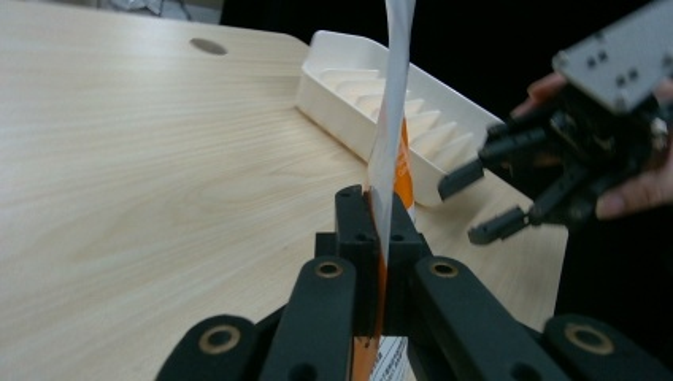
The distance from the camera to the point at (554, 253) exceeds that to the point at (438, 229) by 2.3 inches.
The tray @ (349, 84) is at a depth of 15.6 inches.
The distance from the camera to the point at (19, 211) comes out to 7.5 inches.
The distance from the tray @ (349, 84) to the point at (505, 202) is 10.6 inches.
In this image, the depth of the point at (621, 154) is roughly 9.5 inches.
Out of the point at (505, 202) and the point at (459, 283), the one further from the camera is the point at (505, 202).
